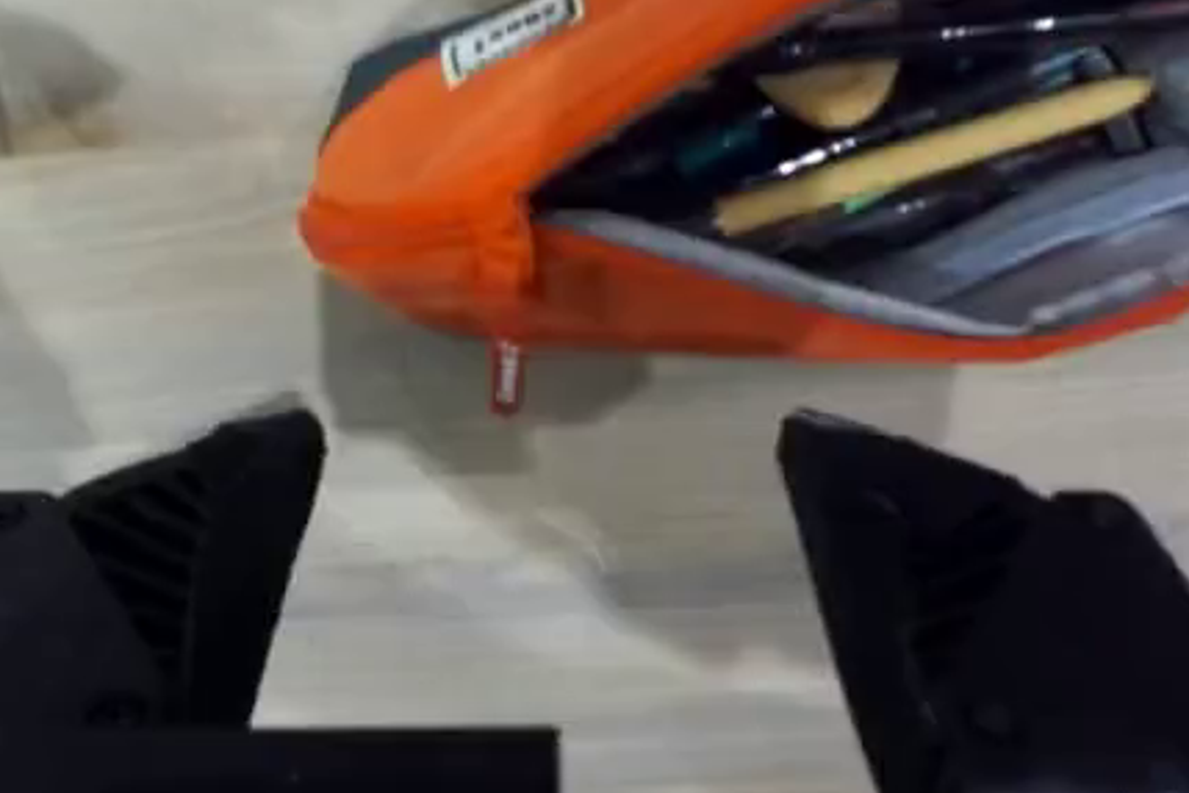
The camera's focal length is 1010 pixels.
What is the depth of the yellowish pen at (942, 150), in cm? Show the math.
Actual size ≈ 11.3 cm
Edge pixels: (717, 219), (1155, 86)
Size in the image = √((1155 - 717)² + (219 - 86)²) = 458 px
Distance from the camera = focal length × actual size / size in the image = 1010 × 11.3 / 458 = 24.9 cm
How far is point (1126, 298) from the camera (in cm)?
21.3
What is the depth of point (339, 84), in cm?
29.1
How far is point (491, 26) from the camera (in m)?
0.246
